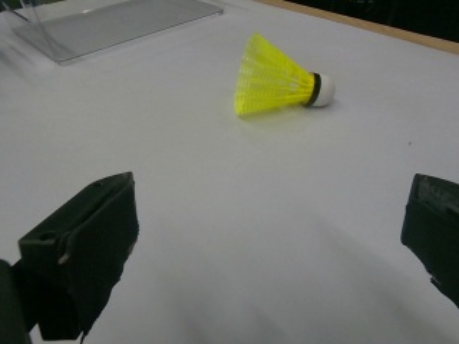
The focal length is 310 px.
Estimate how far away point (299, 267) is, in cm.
16.3
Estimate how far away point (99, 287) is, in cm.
6.9
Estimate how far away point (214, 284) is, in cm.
15.7
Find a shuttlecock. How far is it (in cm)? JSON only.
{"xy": [274, 85], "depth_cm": 24.3}
